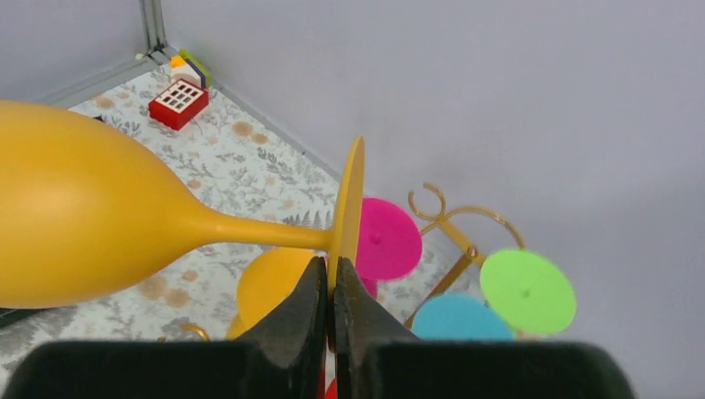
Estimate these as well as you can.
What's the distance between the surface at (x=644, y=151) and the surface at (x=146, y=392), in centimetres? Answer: 57.6 centimetres
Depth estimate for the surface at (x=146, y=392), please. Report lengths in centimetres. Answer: 3.0 centimetres
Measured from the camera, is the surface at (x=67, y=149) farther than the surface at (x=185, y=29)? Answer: No
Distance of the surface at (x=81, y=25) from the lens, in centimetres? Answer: 76.9 centimetres
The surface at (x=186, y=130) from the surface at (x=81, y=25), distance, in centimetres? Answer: 28.0 centimetres
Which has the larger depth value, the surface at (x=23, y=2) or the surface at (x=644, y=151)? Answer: The surface at (x=23, y=2)
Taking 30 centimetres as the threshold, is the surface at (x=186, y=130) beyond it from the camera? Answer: Yes
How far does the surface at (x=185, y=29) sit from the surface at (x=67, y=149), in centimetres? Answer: 82.5 centimetres
